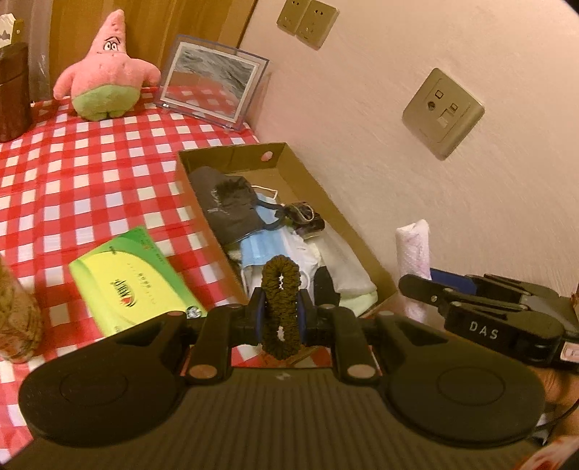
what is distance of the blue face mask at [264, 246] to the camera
~318 millimetres.

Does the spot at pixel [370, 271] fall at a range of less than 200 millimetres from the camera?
No.

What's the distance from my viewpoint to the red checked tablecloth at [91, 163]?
~375 millimetres.

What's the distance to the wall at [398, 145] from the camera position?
~328 millimetres.

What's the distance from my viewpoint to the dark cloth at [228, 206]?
~333 millimetres.

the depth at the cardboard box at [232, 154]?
~443 millimetres.

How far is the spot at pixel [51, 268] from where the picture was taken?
~256 millimetres.

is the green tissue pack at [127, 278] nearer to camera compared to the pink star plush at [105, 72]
Yes.

